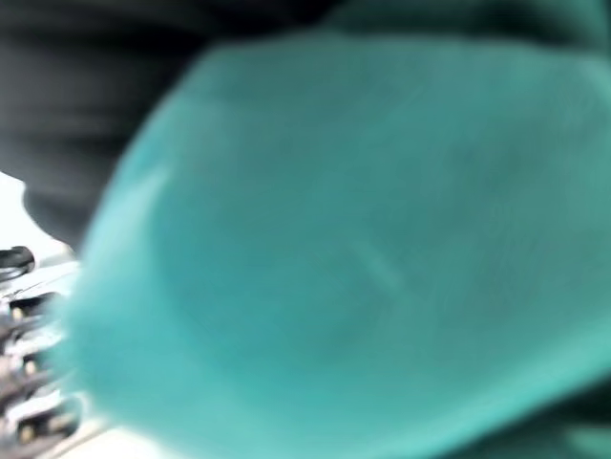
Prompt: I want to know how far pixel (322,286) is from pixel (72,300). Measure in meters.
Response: 0.058 m

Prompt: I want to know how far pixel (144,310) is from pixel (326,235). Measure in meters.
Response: 0.042 m

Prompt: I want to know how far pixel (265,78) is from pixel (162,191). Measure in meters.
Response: 0.030 m

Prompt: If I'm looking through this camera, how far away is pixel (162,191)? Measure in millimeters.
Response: 61 mm

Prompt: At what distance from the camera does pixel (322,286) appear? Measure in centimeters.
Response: 5.8 cm

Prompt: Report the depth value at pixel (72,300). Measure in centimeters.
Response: 7.0 cm

